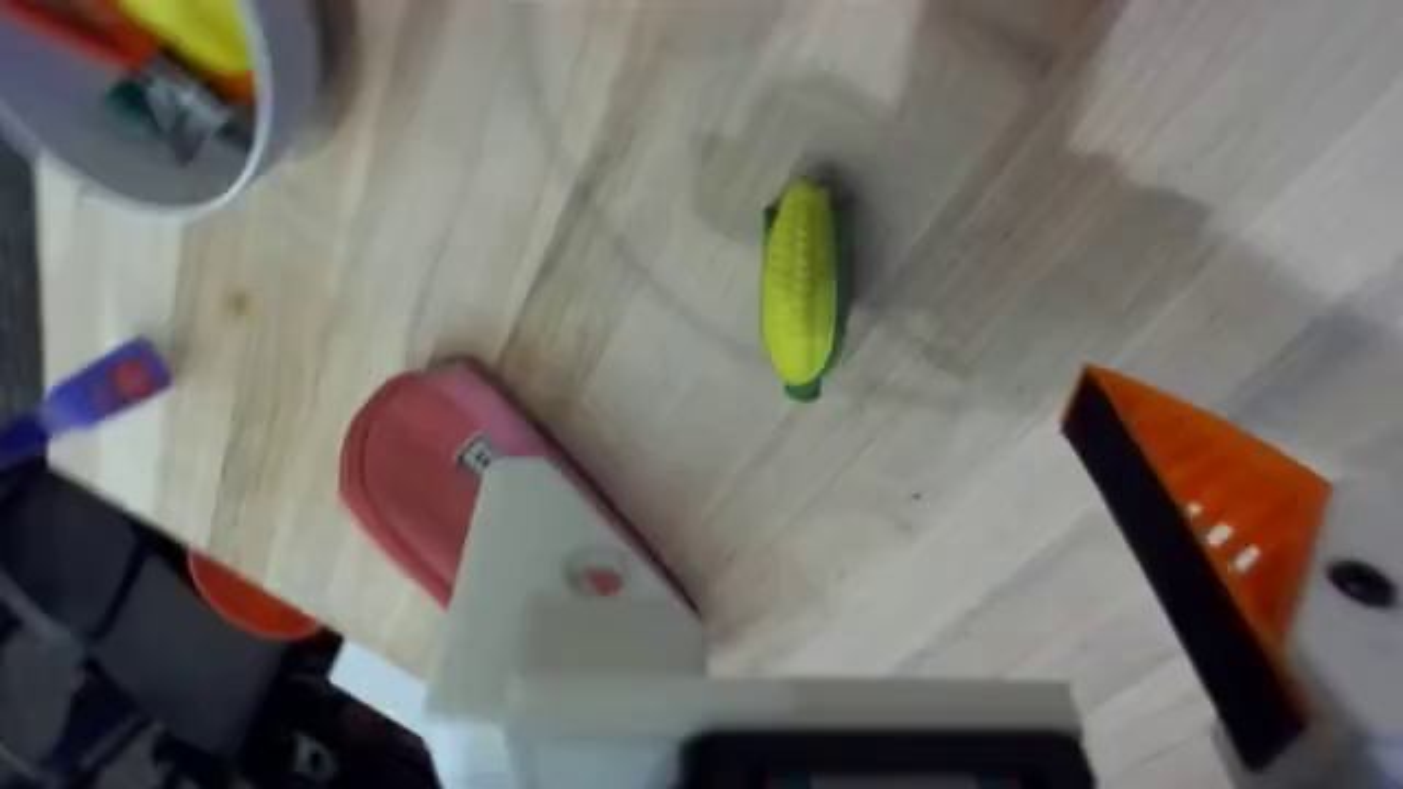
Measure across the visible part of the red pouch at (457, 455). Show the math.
True size ≈ 9.5 cm
Edges: (368, 536), (515, 404)
Size in pixels = √((515 − 368)² + (536 − 404)²) = 198 px
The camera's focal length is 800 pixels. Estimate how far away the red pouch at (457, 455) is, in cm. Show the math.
Distance from the camera = focal length × true size ÷ size in pixels = 800 × 9.5 ÷ 198 = 38.4 cm
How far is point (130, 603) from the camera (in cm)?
101.3
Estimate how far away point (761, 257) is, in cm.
34.9
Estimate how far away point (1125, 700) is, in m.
0.392
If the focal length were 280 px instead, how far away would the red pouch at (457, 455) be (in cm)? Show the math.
Distance from the camera = focal length × true size ÷ size in pixels = 280 × 9.5 ÷ 198 = 13.4 cm
